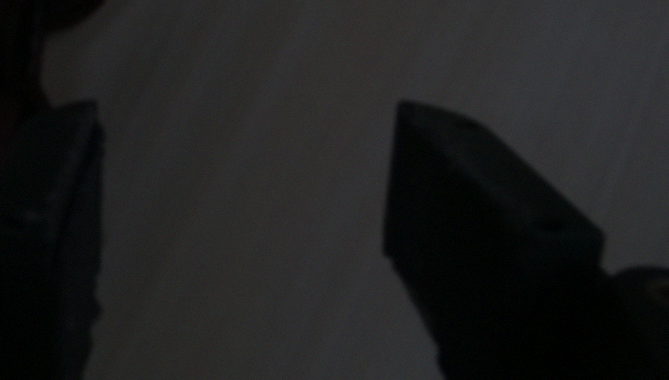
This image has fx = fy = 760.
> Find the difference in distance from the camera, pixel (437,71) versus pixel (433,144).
5.7 inches
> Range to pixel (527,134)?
9.6 inches
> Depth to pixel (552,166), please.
9.6 inches
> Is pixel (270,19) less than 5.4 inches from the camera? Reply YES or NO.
NO
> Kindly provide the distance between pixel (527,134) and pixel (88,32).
5.4 inches
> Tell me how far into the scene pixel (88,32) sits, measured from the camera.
8.7 inches
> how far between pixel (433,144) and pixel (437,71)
5.9 inches
